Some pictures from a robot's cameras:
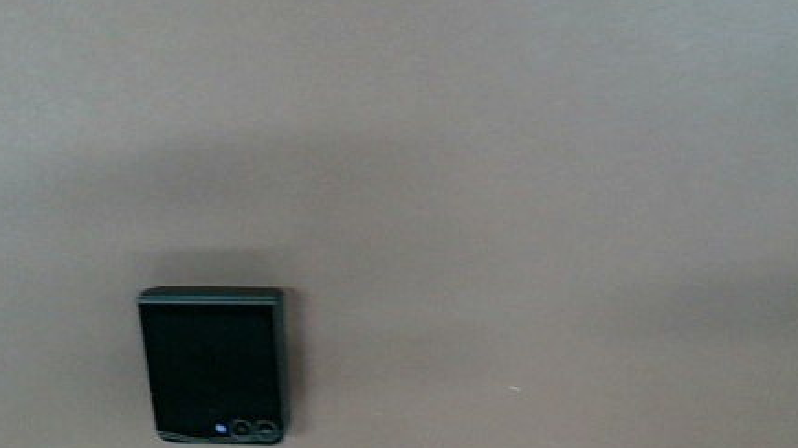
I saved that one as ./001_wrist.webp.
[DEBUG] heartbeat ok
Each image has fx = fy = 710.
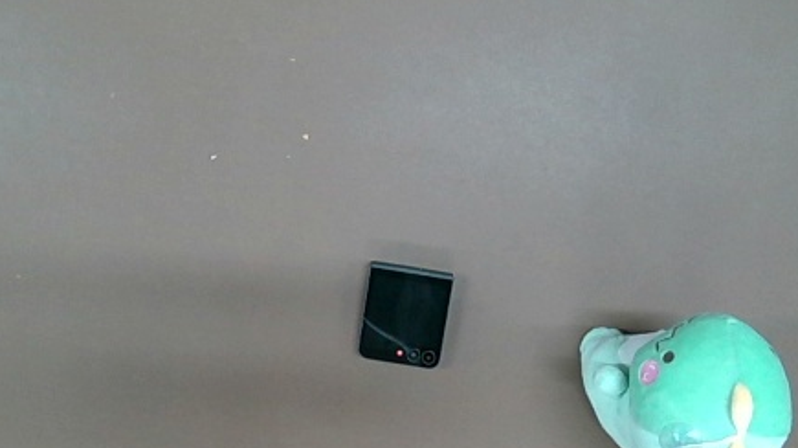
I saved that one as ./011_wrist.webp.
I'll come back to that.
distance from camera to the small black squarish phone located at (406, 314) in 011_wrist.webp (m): 0.612
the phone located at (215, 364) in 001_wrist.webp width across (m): 0.071
